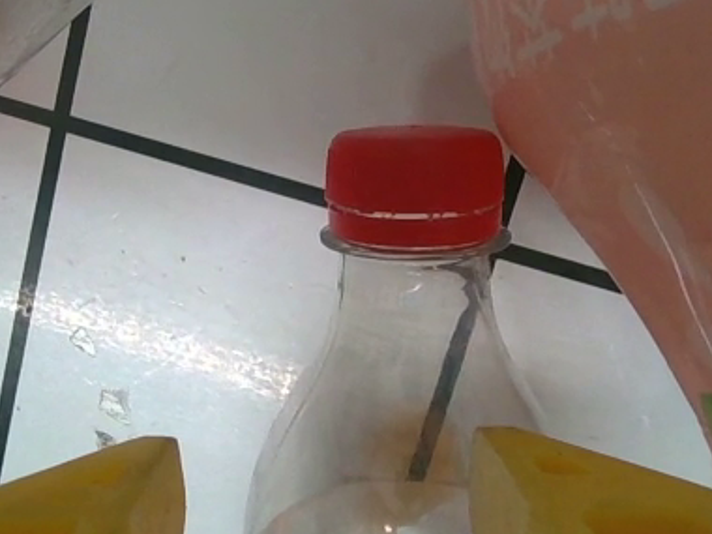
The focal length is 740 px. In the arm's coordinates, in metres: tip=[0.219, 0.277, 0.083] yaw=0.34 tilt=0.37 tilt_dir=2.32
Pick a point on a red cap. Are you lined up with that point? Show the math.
Red cap: at (405, 186)
Spot straight below the gripper: (369, 314)
Gap right in the picture ≈ 0.009 m
Gap up in the picture ≈ 0.033 m
Picture right, in the arm's axes = (cos(yaw), sin(yaw)) = (cos(0.34), sin(0.34)) = (0.943, 0.333)
Picture up, in the arm's axes = (-sin(yaw), cos(yaw)) = (-0.333, 0.943)
Move = gap right * picture right + gap up * picture up = 0.009 * (0.943, 0.333) + 0.033 * (-0.333, 0.943) = (-0.003, 0.034) m
Goal = tip + move = (0.219, 0.277) + (-0.003, 0.034) = (0.216, 0.311) m
Length of the move = sqrt((-0.003)^2 + 0.034^2) = 0.034 m
Lined up (within 0.02 m)? 0.034 >= 0.02, so no
